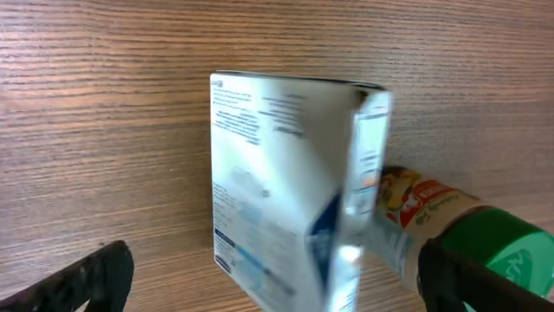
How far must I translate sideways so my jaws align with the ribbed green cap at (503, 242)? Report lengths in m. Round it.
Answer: For the ribbed green cap at (503, 242): 0.10 m to the right.
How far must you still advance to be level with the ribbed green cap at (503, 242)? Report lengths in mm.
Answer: Still 24 mm.
